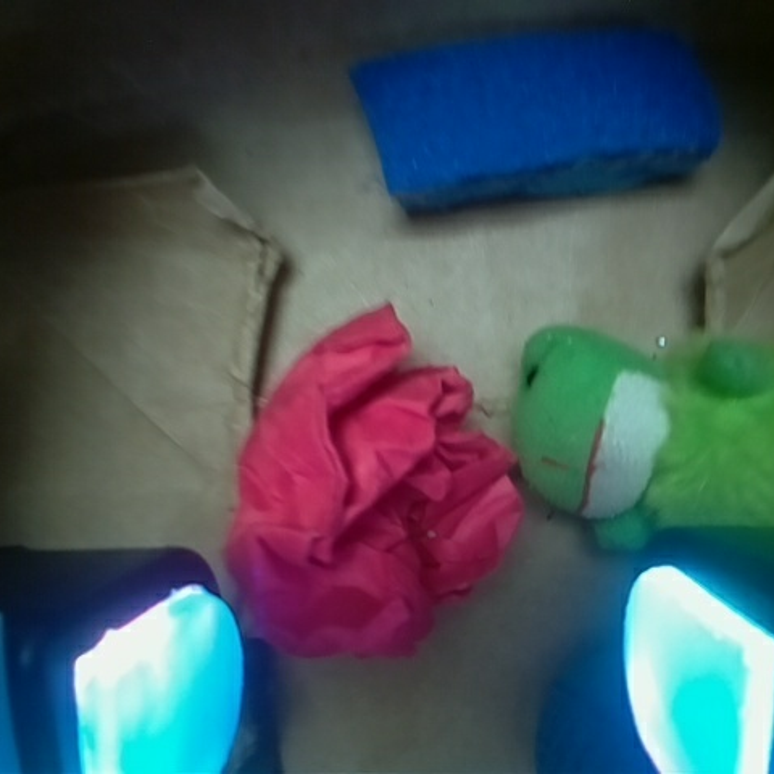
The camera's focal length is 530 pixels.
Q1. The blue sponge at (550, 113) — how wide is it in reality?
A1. About 3.2 centimetres across.

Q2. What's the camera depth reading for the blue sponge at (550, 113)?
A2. The depth is 10.1 centimetres.

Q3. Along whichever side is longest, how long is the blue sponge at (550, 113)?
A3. That's around 6.8 centimetres.

